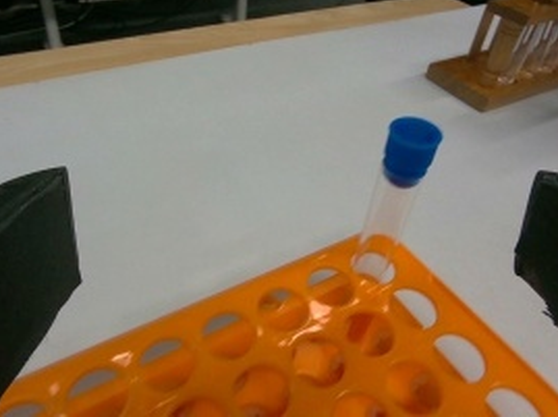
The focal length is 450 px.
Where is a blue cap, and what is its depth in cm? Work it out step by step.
Location: (415, 135)
Edge pixels: (403, 186), (418, 119)
Size in pixels = √((418 − 403)² + (186 − 119)²) = 69 px
Real size ≈ 2.2 cm
Depth = focal length × real size ÷ size in pixels = 450 × 2.2 ÷ 69 = 14.3 cm
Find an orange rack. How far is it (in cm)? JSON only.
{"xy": [318, 341], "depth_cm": 15.9}
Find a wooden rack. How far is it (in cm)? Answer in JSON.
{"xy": [484, 75], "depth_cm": 38.7}
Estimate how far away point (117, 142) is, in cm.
31.5
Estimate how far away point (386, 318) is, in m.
0.166
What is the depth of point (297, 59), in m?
0.435
